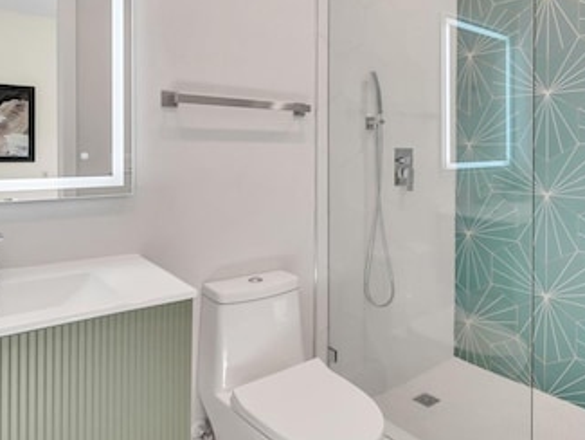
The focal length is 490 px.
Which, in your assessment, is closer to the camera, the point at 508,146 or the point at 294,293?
the point at 508,146

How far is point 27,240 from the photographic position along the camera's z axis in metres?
1.51

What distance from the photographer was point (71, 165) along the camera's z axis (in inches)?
60.8

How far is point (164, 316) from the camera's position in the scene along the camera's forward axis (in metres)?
1.39

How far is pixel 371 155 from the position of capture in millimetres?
1979

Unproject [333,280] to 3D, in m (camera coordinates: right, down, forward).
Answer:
(0.19, 0.25, 2.17)

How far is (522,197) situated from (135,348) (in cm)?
125

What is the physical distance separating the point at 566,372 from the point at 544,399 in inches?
6.6

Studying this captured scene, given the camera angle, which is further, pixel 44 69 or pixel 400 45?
pixel 400 45

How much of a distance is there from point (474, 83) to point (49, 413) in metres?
1.58

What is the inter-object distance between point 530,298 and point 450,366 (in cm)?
42

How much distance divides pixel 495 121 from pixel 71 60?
4.58ft

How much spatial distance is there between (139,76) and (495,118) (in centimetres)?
121

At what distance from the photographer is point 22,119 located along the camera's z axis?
1.47m

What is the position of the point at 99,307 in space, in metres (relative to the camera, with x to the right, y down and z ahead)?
(-0.45, 0.20, 1.23)

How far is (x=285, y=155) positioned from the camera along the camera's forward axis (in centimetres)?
197

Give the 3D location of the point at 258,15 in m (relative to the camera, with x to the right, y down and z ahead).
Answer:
(-0.13, -0.79, 1.81)

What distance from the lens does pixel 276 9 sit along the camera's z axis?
1.85 meters

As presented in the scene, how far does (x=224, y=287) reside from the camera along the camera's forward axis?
1750 mm

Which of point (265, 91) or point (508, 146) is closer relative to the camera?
point (508, 146)

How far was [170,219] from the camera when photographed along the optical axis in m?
1.72
